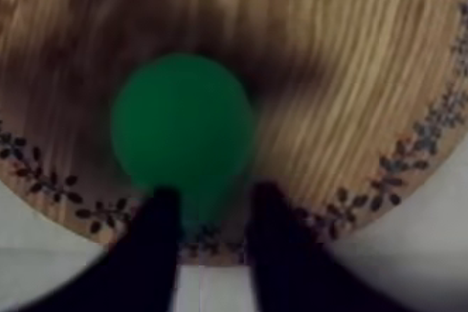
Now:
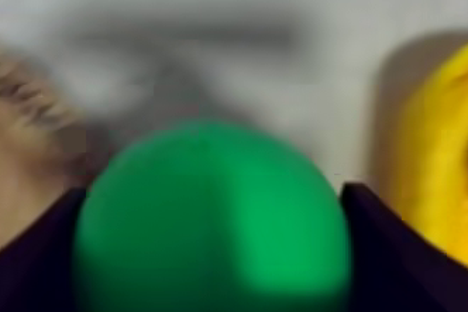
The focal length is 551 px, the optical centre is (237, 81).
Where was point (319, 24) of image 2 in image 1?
out of view
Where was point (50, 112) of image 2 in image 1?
out of view
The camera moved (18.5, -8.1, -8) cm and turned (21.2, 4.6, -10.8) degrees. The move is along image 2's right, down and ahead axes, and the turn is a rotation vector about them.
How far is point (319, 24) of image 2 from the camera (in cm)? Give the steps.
Match in image 1: out of view, so can't triangulate
Estimated depth ≈ 37.5 cm
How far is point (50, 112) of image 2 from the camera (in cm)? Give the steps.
Match in image 1: out of view, so can't triangulate
Estimated depth ≈ 34.2 cm
